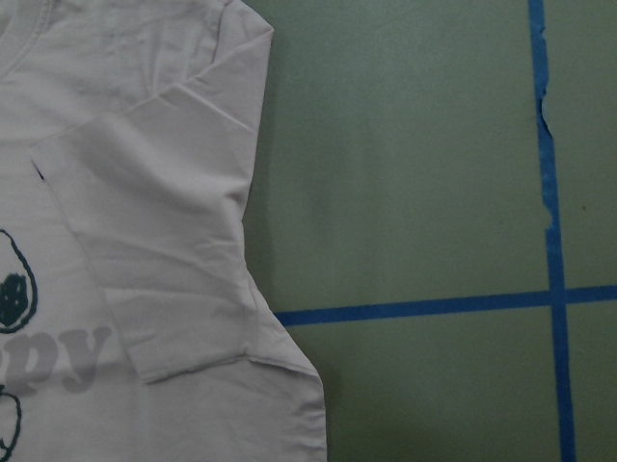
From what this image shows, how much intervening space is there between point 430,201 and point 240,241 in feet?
0.42

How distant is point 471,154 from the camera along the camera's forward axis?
0.961ft

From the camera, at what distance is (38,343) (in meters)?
0.30

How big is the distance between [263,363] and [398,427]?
0.10m

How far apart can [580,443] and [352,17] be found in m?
0.32

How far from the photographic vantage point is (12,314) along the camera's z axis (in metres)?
0.30

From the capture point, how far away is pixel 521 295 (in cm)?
29.1

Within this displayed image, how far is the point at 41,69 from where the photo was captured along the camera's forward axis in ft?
0.98

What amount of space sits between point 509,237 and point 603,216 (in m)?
0.06

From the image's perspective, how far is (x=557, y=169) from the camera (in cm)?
29.1

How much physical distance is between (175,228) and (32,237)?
9.8 cm

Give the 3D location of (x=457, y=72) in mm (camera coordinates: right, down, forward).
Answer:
(97, -104, 294)

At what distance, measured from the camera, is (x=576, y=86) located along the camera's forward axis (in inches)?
11.47

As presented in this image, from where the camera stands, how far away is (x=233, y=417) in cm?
29.4

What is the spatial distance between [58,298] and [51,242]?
0.125 ft

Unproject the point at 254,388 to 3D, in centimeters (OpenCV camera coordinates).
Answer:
(-3.6, 10.5, 29.4)

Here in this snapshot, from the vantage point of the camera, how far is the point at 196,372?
11.58 inches

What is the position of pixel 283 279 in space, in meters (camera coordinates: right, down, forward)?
(-0.017, 0.033, 0.295)
